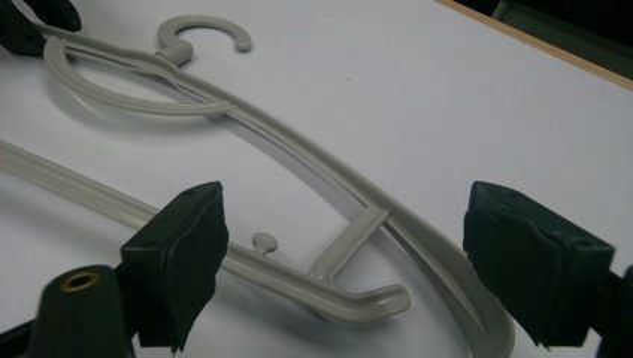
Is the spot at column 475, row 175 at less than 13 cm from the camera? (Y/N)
N
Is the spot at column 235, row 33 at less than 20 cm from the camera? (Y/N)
N
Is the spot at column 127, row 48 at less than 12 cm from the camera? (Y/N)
N
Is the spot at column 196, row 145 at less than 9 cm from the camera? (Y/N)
N
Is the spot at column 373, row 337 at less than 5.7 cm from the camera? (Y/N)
N
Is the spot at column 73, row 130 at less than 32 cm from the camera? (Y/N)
Y
